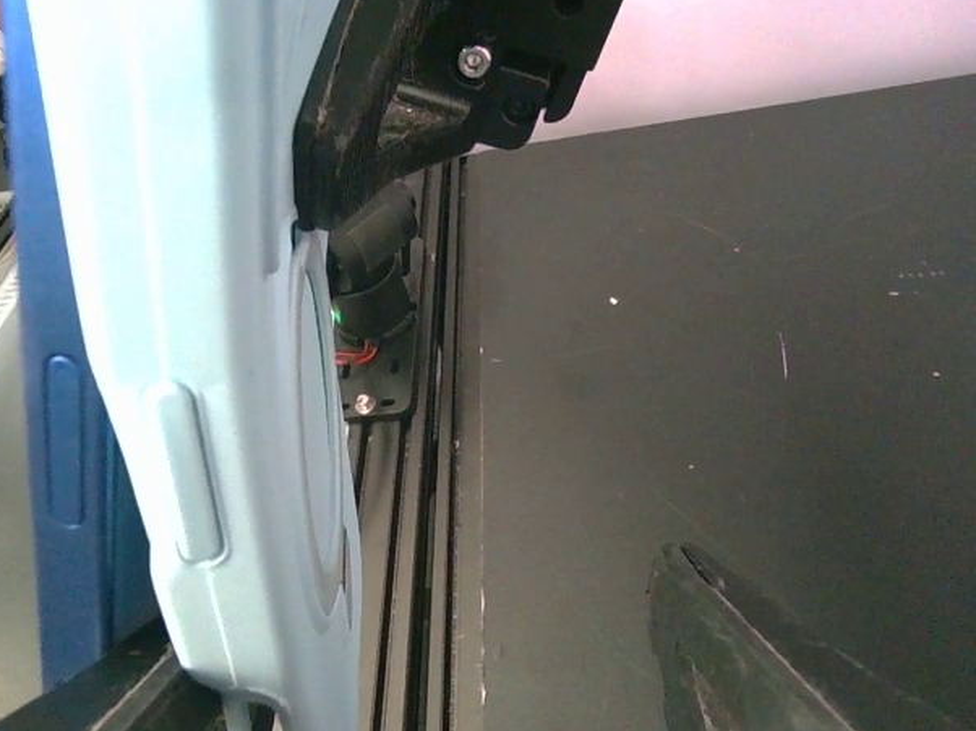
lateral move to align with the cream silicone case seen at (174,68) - 2.0 cm left
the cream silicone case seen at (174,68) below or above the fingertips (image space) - above
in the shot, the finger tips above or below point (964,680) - above
